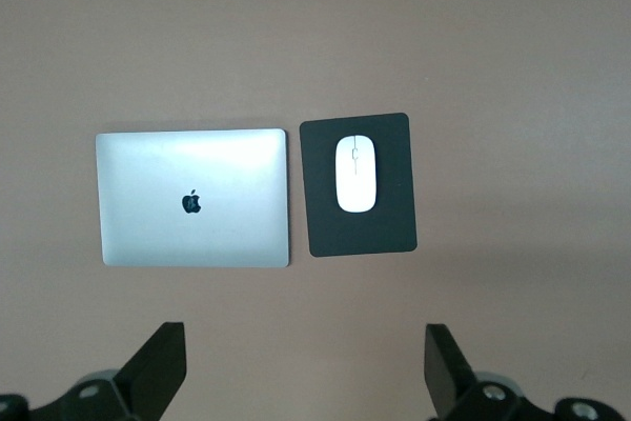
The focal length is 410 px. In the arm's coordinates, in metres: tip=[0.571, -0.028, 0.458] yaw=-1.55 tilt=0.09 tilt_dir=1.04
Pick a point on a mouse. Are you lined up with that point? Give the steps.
Mouse: at (355, 174)
Going straight down, the gripper lands at: (347, 219)
Error right in the image ~ 0.013 m
Error up in the image ~ 0.069 m
Image right, in the arm's axes = (cos(yaw), sin(yaw)) = (cos(-1.55), sin(-1.55)) = (0.021, -1.000)
Image up, in the arm's axes = (-sin(yaw), cos(yaw)) = (1.000, 0.021)
Move = error right * image right + error up * image up = 0.013 * (0.021, -1.000) + 0.069 * (1.000, 0.021) = (0.069, -0.012) m
New position = tip + move = (0.571, -0.028) + (0.069, -0.012) = (0.640, -0.040) m
Length of the move = sqrt(0.069**2 + (-0.012)**2) = 0.070 m
Lined up (within 0.02 m)? 0.070 >= 0.02, so no
